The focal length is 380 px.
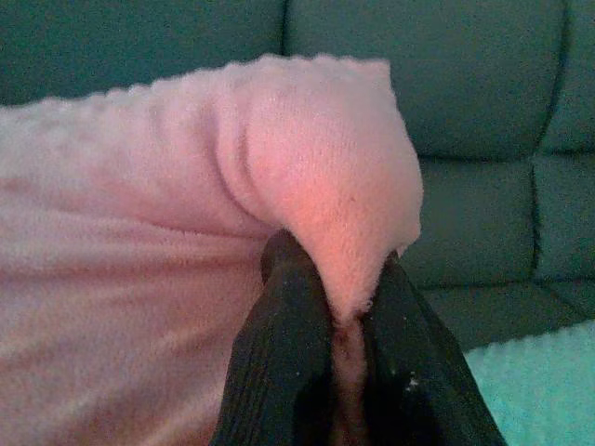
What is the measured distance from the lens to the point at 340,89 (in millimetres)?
99

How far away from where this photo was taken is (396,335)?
0.062 metres

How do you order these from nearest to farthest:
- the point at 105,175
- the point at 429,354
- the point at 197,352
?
the point at 429,354 < the point at 197,352 < the point at 105,175

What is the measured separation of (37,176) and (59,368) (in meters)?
0.064

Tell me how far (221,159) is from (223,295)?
36 millimetres

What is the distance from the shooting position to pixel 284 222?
0.088 meters

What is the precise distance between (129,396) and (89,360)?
1.2cm

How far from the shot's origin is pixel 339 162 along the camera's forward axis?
77 millimetres

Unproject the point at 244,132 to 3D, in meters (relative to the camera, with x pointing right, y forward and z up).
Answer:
(-0.014, 0.100, 0.023)

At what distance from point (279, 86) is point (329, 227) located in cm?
4.9

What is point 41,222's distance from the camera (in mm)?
104

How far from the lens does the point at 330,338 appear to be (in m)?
0.062

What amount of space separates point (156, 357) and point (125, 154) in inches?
2.45

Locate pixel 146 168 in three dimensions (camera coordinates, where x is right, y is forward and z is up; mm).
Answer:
(-44, 110, 15)

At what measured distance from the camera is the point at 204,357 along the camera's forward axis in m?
0.089

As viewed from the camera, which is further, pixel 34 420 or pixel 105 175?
pixel 105 175

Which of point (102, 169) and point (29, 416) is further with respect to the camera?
point (102, 169)

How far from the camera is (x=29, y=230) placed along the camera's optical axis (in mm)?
101

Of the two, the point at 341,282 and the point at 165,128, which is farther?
the point at 165,128

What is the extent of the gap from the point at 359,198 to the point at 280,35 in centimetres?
57.0

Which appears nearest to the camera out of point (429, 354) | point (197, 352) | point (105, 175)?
point (429, 354)

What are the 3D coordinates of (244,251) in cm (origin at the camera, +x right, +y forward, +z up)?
(-1.5, 10.8, -0.9)

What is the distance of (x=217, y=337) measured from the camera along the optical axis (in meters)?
0.093
